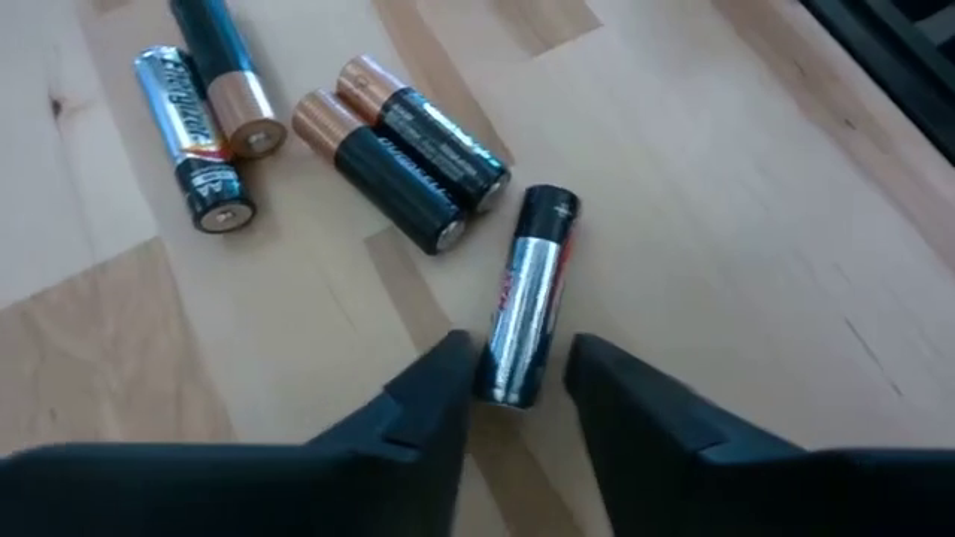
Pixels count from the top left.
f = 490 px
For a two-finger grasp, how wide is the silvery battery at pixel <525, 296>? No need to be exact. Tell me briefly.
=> To grasp the silvery battery at pixel <525, 296>, the gripper must open about 1 cm.
